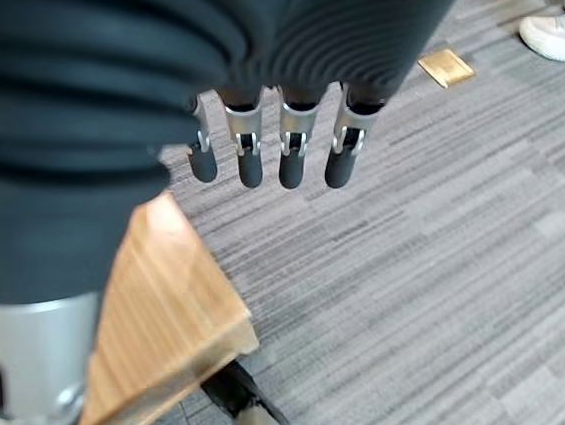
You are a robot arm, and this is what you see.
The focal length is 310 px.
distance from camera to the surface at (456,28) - 106.0 cm
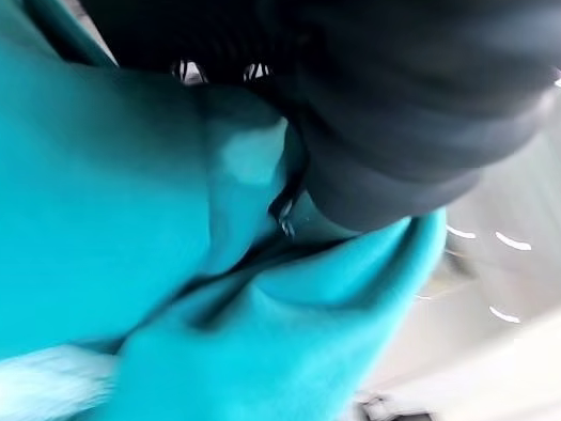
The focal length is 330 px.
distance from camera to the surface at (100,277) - 7.9 cm
